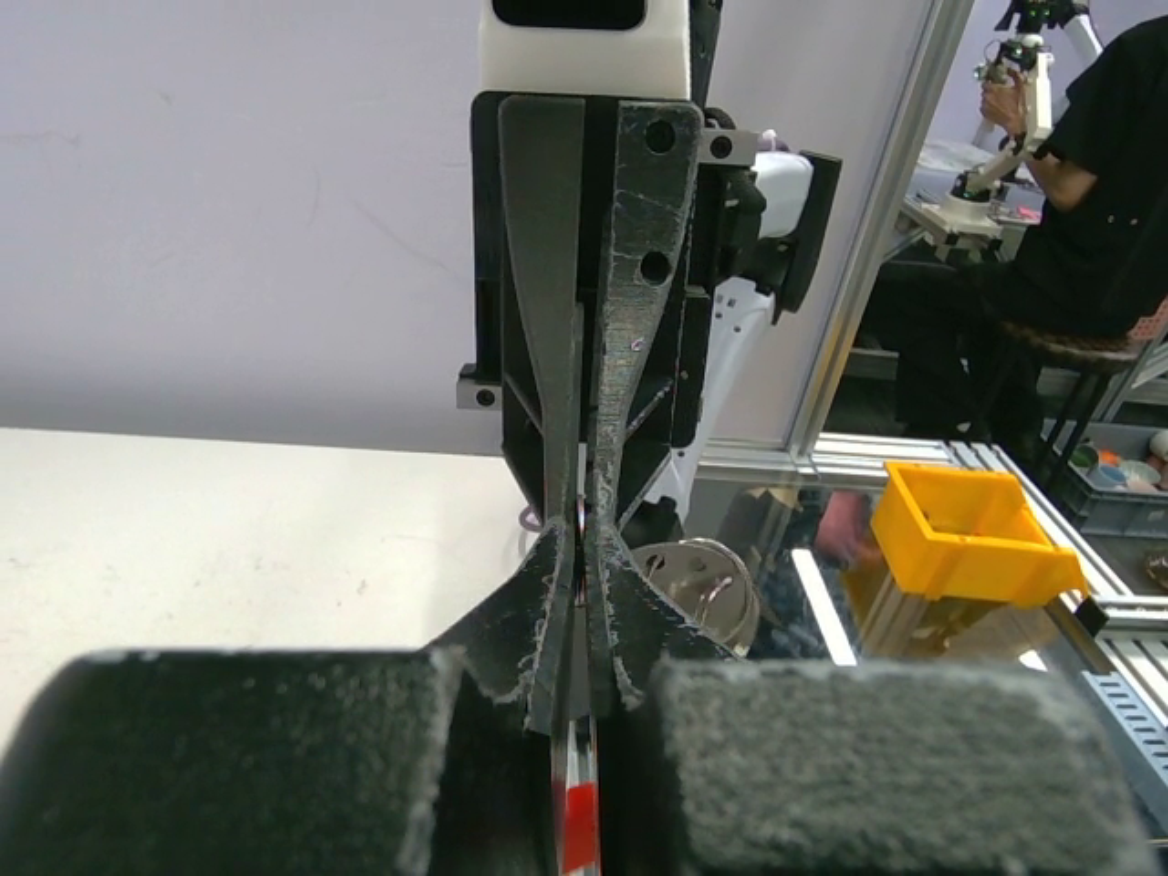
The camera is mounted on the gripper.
Can the hand, opened 9 inches, get around the yellow bin? (yes/no) Answer: yes
